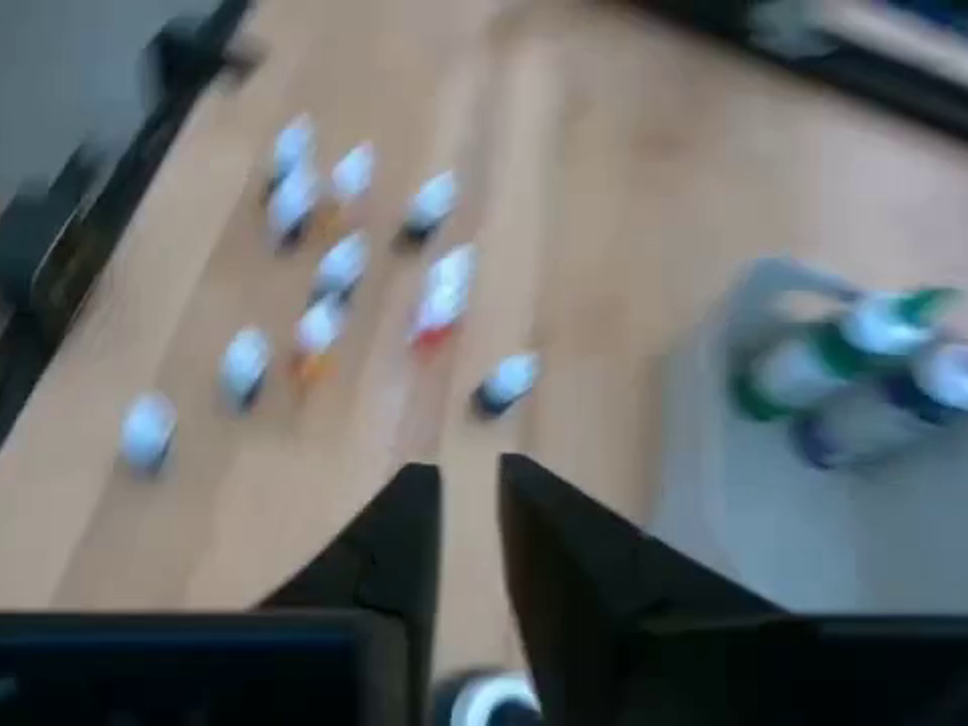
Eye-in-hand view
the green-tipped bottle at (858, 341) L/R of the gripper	right
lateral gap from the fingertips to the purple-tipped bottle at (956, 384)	right 24 cm
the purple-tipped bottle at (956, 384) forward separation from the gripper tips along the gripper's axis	18 cm
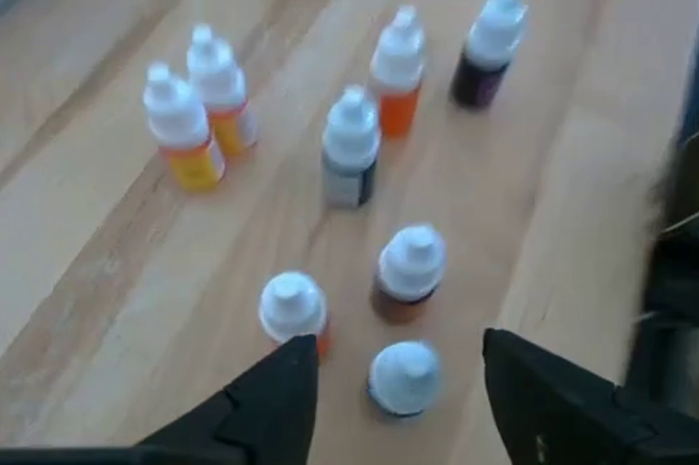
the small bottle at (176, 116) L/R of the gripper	left
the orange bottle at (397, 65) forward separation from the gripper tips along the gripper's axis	7 cm
